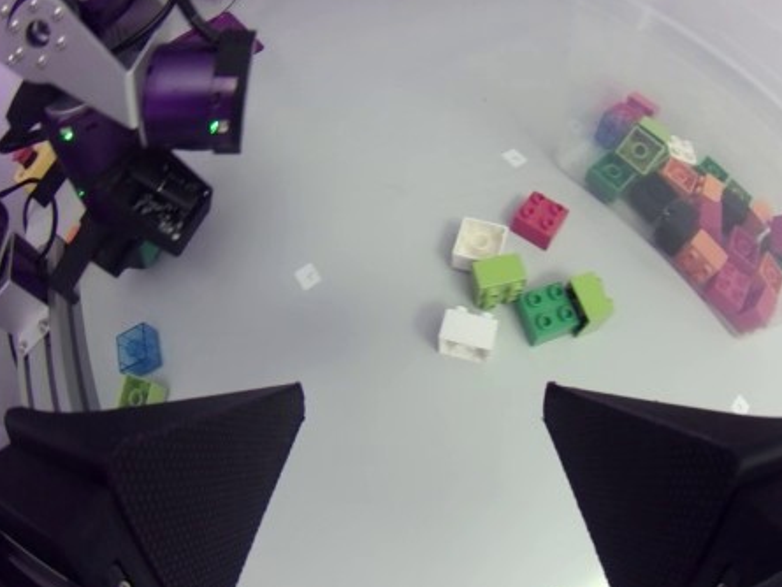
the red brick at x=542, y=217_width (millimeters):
33
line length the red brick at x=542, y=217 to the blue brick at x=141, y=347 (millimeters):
314
